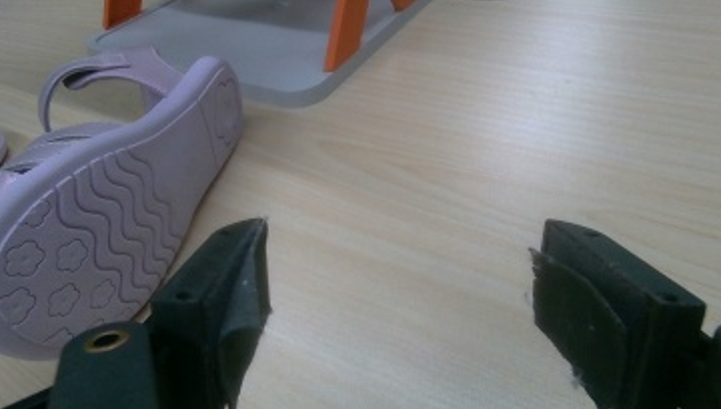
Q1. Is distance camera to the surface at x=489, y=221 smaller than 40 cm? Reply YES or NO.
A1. YES.

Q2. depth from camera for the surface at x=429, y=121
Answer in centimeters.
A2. 26.2 cm.

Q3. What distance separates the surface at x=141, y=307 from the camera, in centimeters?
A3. 17.8 cm.

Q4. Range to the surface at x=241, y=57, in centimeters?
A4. 32.9 cm.

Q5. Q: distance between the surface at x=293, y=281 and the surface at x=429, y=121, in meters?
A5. 0.132 m.

